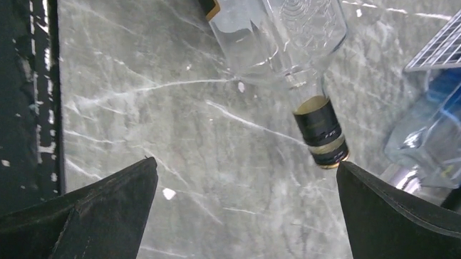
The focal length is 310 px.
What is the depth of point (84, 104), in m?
0.222
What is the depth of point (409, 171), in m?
0.274
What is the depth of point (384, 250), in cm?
9.5
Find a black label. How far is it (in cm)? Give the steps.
Pixel: (317, 123)
Edge pixels: (301, 132), (336, 118)
Apparent size = √((336 - 301)² + (132 - 118)²) = 38 px
Physical size ≈ 2.6 cm
Distance from the camera = focal length × physical size / apparent size = 310 × 2.6 / 38 = 21.2 cm
